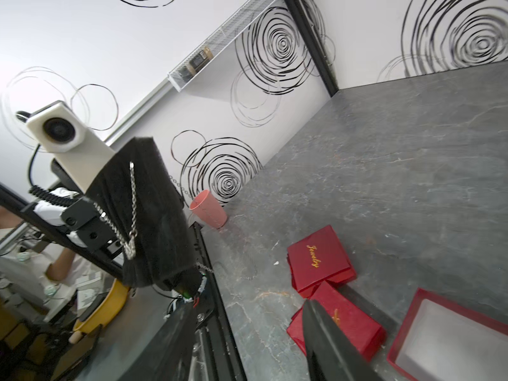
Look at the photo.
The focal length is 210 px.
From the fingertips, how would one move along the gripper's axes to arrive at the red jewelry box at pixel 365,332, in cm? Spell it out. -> Thirteen centimetres right; fifteen centimetres down; eight centimetres forward
